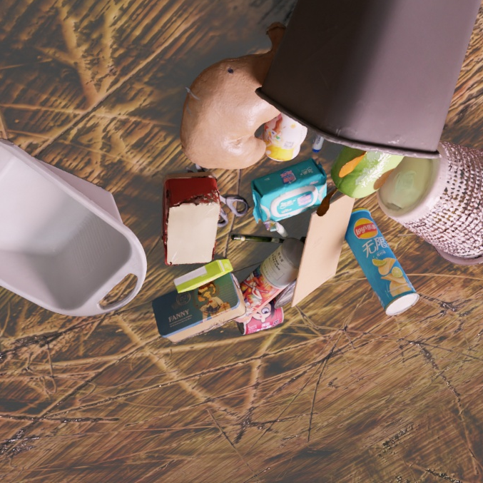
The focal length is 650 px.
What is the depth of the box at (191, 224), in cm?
104.5
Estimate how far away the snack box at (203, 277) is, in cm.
118.2
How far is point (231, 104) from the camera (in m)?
0.83
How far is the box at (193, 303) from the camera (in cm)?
127.3
